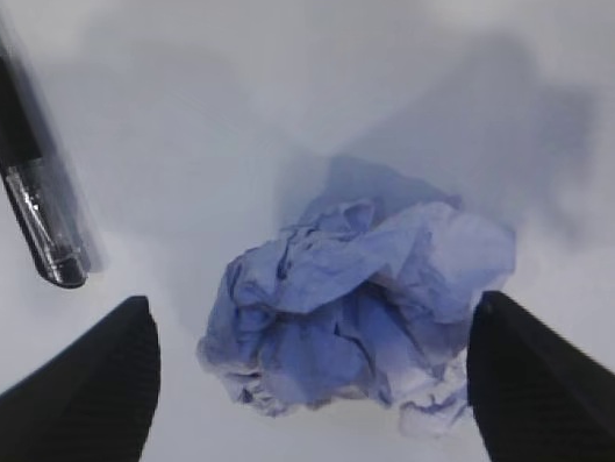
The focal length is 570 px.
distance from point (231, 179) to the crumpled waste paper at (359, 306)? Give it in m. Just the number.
0.058
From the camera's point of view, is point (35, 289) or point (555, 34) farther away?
point (35, 289)
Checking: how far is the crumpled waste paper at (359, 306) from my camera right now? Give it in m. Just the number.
0.124
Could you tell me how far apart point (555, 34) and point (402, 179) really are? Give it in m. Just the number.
0.052
